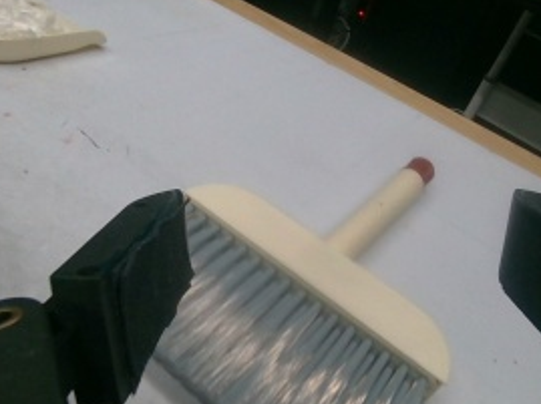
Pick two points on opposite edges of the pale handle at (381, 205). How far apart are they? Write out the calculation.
Physical size ≈ 2.2 cm
Edges: (372, 195), (395, 220)
Apparent size = √((395 - 372)² + (220 - 195)²) = 34 px
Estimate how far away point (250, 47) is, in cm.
46.3
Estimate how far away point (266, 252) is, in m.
0.219
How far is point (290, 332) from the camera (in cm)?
19.6
